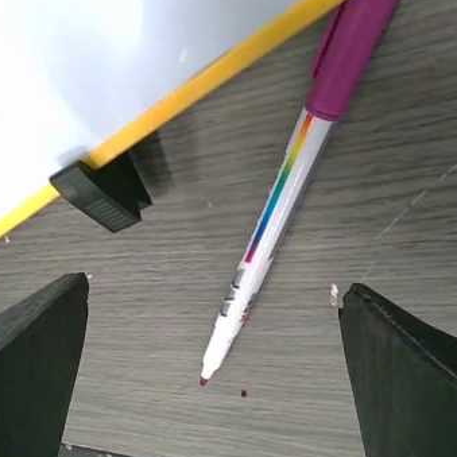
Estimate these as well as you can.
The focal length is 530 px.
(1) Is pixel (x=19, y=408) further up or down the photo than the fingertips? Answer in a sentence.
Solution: Pixel (x=19, y=408) is further down in the photo.
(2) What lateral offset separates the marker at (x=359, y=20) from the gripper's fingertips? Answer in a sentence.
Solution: The off-center distance of the marker at (x=359, y=20) from the gripper centerline is 3.8 cm to the right.
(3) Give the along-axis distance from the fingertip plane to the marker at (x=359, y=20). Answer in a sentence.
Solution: Ignoring sideways offset, the marker at (x=359, y=20) is ahead of the fingertips along the tool axis by 4.7 cm.
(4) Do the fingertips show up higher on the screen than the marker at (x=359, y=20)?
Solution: No.
